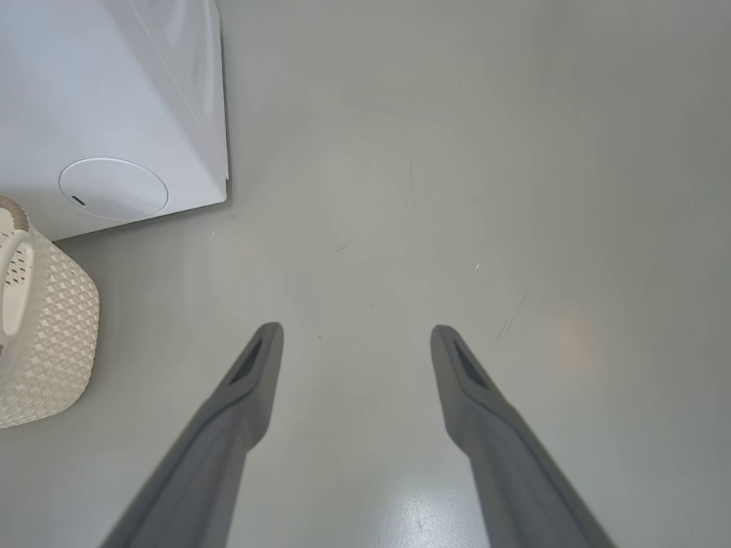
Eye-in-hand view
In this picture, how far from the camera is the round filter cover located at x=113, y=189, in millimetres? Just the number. 385
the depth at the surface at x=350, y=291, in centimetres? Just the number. 39.9
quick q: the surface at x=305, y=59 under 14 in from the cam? no
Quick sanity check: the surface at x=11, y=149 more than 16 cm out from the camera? yes
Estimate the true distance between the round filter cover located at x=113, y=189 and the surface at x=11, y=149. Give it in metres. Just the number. 0.092
